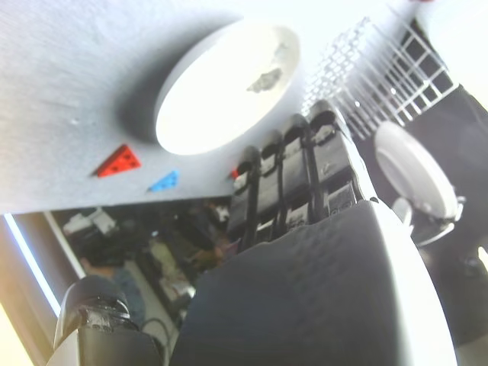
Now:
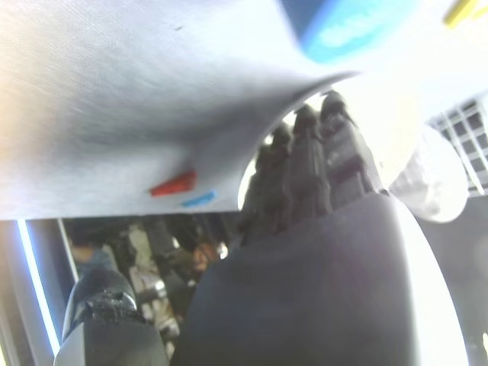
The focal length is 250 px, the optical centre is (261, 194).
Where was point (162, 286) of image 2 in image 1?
[193, 289]
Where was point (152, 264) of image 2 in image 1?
[179, 271]
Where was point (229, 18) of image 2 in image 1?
out of view
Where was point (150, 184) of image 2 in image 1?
[91, 165]
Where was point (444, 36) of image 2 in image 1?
out of view
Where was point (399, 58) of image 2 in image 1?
out of view
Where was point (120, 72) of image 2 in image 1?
out of view
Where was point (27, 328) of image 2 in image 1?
[47, 332]
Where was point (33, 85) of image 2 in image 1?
out of view
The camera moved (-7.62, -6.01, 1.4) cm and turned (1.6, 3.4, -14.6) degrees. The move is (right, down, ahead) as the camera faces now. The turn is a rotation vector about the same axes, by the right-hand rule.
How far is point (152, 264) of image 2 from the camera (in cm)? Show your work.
Match in image 1: (179, 271)
Lens distortion: small
Without the rotation = (179, 271) rotated by (-1.6, -3.4, 14.6) degrees = (143, 255)
Parallax in x = 143 − 152 = -9 px, too small to triangulate
Depth ≈ 183.8 cm
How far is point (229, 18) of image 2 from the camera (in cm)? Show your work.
Match in image 1: out of view, so can't triangulate
Depth ≈ 9.2 cm
